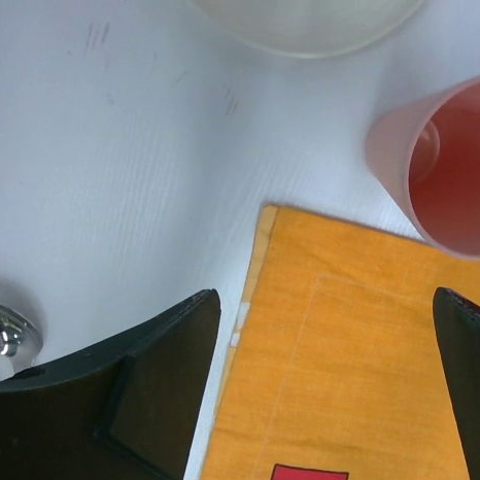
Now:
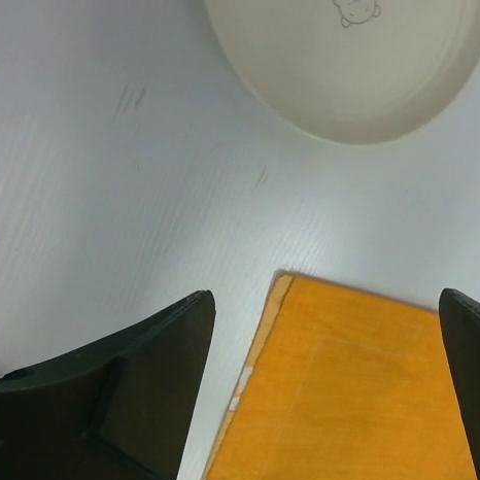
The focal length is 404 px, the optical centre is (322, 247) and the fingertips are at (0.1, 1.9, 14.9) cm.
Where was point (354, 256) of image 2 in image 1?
[340, 180]
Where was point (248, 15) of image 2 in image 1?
out of view
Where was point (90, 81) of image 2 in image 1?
[57, 22]
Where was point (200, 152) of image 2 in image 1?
[167, 83]
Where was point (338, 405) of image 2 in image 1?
[348, 351]
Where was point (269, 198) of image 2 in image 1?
[241, 124]
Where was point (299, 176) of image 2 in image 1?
[269, 98]
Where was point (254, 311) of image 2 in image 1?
[244, 244]
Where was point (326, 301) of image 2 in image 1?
[318, 234]
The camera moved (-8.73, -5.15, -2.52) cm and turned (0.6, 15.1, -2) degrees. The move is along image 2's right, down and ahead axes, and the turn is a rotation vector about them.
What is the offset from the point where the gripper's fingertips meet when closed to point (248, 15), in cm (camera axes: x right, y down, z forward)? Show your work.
Same point in image 1: out of view, so can't triangulate
Estimated depth ≈ 24.3 cm
Right of the camera ≈ -4.5 cm
Down from the camera ≈ -14.1 cm
Offset = (right, down, depth) - fingertips = (-4.5, -14.1, 24.3) - (0.1, 1.9, 14.9) = (-4.6, -16.0, 9.4) cm
Between the fingers? no
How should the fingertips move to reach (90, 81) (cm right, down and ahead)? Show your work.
Same point in image 1: (57, 22)
Lens distortion: small
Without the rotation = (57, 22) rotated by (-0.6, -15.1, 2) degrees = (-118, -42)
Disparity in x = -118 - 90 = -208 px
Pixels from centre = -118 - 322 = -440 px
Depth = (focal length × move right - pixels from centre × move ahead) / disparity = (404 × (-8.73) - (-440) × (-2.52)) / (-208) = (-3526.92 - 1108.8) / (-208) = -4635.72 / (-208) = 22.3 cm
Right of the camera ≈ -13.0 cm
Down from the camera ≈ -9.3 cm
Offset = (right, down, depth) - fingertips = (-13.0, -9.3, 22.3) - (0.1, 1.9, 14.9) = (-13.1, -11.2, 7.4) cm
Between the fingers? no
